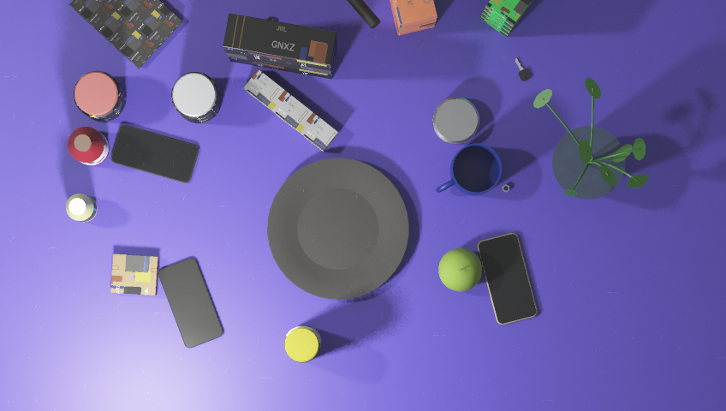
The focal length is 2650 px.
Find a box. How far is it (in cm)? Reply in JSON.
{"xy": [134, 274], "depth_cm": 482.8}
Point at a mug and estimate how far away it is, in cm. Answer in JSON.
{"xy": [473, 169], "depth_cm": 486.0}
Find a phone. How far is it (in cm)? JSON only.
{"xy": [507, 278], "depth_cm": 484.9}
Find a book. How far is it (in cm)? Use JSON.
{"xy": [130, 25], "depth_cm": 485.0}
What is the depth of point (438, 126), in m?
4.83
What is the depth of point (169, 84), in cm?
486.7
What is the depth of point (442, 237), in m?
4.86
